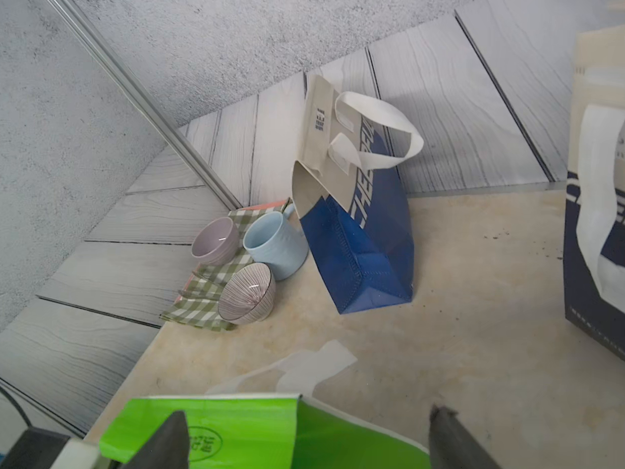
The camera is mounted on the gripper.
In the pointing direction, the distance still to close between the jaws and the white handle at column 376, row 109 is 35.4 cm.
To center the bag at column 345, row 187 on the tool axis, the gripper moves 3.5 cm to the right and 4.9 cm down.
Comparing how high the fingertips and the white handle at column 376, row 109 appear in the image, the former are lower.
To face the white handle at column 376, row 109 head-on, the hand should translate 7.4 cm to the right and 1.9 cm up.
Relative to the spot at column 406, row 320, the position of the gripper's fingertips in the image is lower.
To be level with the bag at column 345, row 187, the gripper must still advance 29.2 cm.
